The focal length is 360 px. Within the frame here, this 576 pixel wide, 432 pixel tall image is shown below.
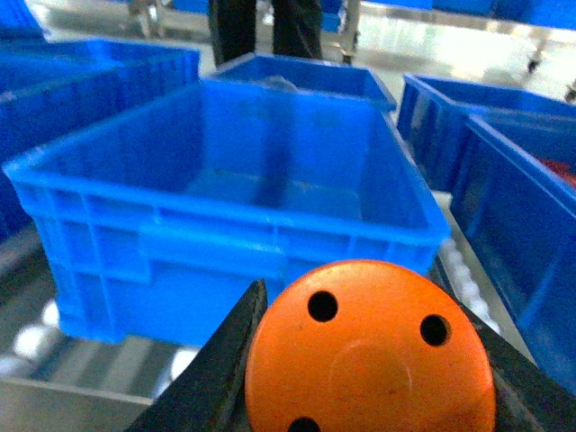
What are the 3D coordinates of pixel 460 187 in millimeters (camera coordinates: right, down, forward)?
(292, -64, 627)

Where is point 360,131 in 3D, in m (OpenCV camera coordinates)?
(0.114, -0.157, 0.612)

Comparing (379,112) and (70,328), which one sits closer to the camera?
(70,328)

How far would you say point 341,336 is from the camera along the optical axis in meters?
0.065

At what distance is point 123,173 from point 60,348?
0.189 meters

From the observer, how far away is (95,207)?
10.11 inches

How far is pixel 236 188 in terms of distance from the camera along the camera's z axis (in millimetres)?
650

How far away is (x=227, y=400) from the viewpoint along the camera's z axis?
61mm

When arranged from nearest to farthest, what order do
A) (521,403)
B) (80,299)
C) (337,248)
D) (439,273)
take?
(521,403) → (337,248) → (80,299) → (439,273)

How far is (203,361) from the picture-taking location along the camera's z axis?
6.8 cm

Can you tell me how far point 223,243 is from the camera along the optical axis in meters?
0.240

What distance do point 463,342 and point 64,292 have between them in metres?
0.342

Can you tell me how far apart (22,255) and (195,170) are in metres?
0.290

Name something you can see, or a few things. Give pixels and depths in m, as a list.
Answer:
- cap (369, 346): 0.064 m

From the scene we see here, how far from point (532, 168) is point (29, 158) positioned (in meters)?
0.496

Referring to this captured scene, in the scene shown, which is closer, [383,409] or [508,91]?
[383,409]

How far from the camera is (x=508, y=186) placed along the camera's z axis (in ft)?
1.568

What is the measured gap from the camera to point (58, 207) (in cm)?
25.9
